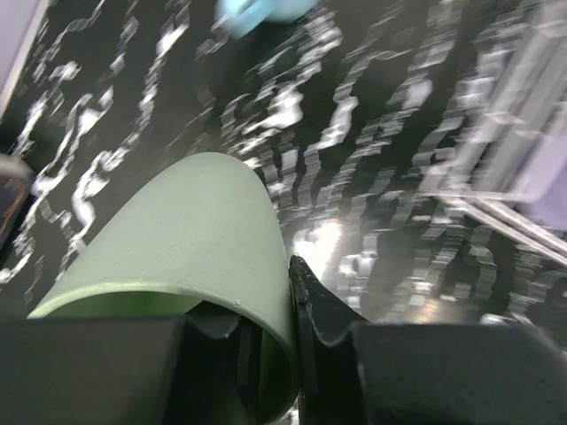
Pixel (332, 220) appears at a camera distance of 0.35 m.
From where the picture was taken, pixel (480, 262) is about 0.36 m away.
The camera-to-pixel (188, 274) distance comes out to 0.08 m.
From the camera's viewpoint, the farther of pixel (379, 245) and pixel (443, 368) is pixel (379, 245).
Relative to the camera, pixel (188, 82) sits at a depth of 0.33 m.
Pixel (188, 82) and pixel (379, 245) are 0.25 m apart.
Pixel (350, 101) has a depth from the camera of 0.34 m.
